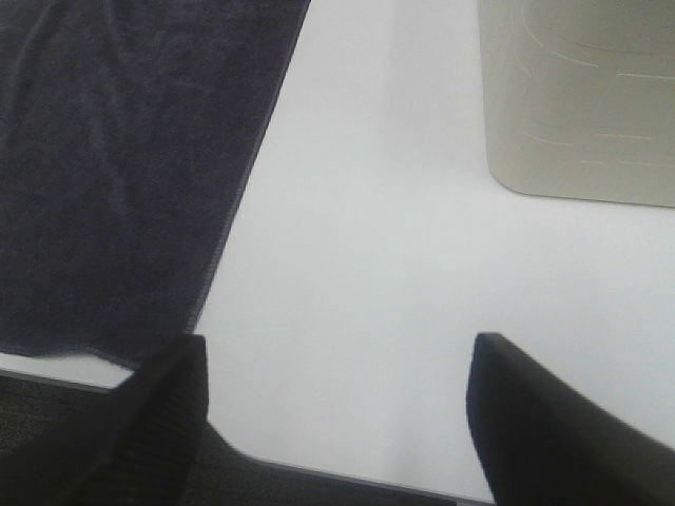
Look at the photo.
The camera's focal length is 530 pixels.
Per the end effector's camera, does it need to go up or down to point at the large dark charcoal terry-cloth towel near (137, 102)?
up
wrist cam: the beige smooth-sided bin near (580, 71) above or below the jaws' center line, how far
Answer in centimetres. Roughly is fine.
5 cm up
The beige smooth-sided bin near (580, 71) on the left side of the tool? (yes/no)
no
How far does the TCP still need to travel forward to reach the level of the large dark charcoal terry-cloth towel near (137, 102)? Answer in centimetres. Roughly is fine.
38 cm
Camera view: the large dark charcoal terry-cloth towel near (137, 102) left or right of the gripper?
left
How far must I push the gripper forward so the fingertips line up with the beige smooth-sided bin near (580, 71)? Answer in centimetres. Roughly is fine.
20 cm
